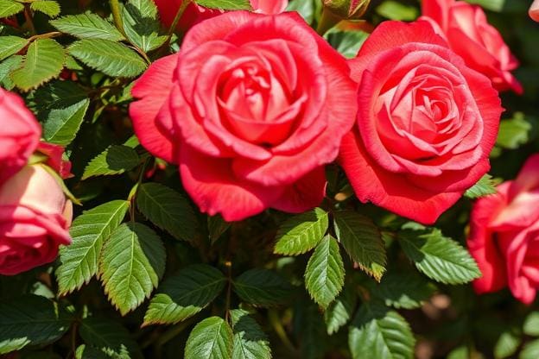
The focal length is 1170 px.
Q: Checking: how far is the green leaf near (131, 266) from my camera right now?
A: 0.556 m, roughly.
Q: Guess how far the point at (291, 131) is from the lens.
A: The point at (291, 131) sits about 0.531 m away.
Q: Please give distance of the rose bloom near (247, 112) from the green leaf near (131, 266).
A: Straight line: 0.102 m.
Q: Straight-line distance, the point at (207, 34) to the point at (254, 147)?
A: About 0.059 m.
